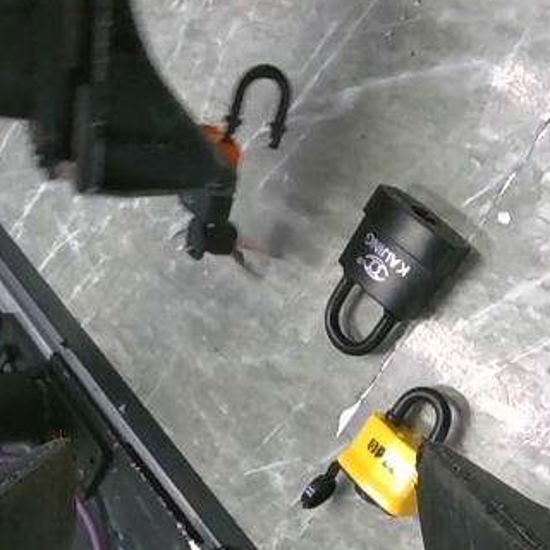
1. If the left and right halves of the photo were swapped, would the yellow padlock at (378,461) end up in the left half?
yes
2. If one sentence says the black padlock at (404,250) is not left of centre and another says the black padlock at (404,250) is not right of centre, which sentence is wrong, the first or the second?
the second
